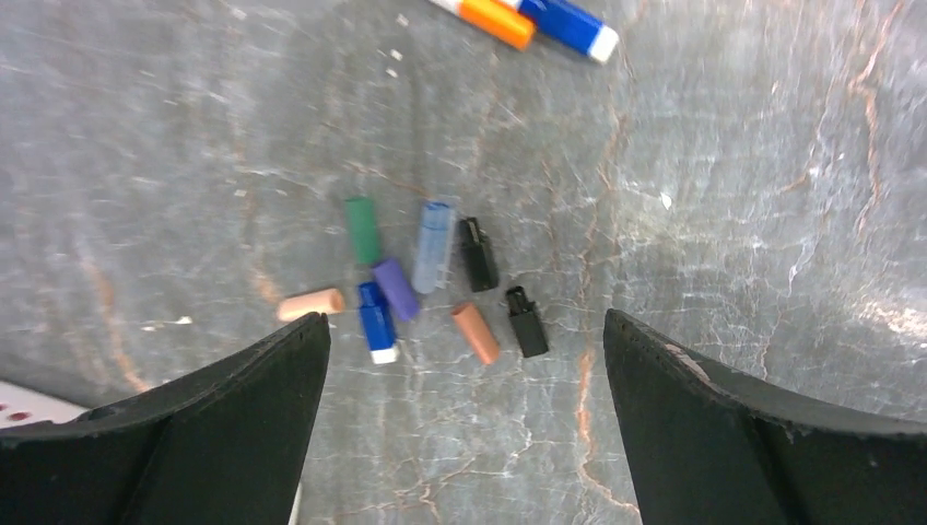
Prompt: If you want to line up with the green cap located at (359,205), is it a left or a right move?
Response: Left

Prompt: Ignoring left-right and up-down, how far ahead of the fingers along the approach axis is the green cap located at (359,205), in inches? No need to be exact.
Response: About 3 in

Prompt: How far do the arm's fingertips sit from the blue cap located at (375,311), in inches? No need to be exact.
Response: About 4 in

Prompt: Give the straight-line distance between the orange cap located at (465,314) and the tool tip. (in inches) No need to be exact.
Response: About 3 in

